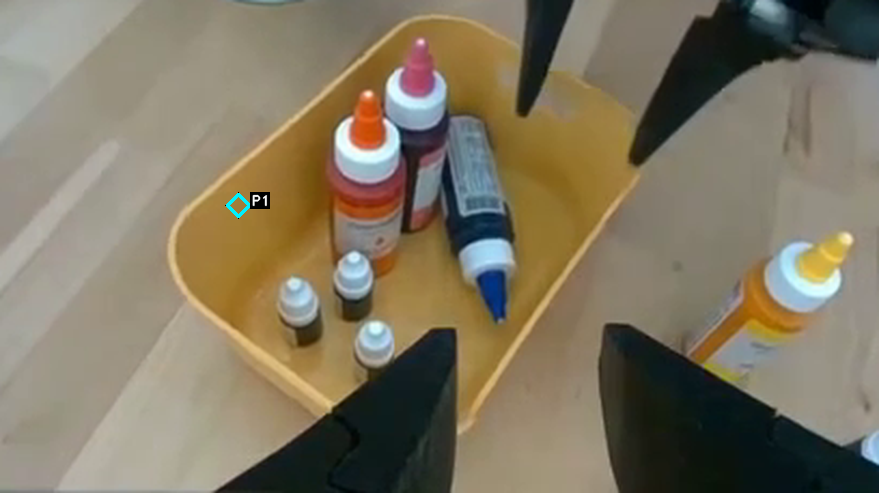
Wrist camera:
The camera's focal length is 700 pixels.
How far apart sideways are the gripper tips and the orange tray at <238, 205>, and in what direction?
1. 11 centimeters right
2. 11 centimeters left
2
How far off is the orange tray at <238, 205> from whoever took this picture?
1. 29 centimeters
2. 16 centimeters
1
